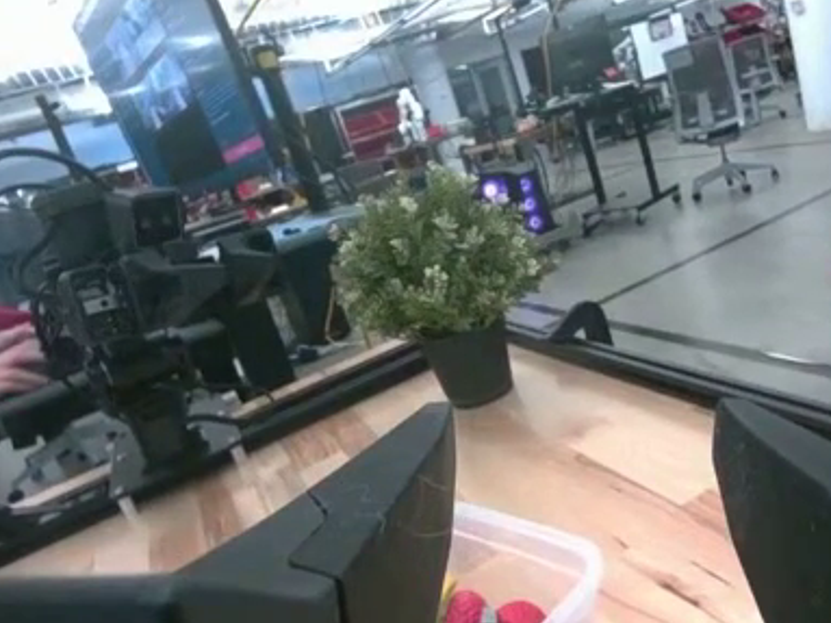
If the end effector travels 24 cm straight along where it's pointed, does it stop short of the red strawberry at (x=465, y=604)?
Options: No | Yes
No
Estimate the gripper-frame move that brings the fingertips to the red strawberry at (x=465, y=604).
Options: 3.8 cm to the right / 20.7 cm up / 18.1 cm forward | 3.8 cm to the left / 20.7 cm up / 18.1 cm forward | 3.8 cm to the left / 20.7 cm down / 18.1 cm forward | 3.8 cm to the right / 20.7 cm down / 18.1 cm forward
3.8 cm to the left / 20.7 cm down / 18.1 cm forward
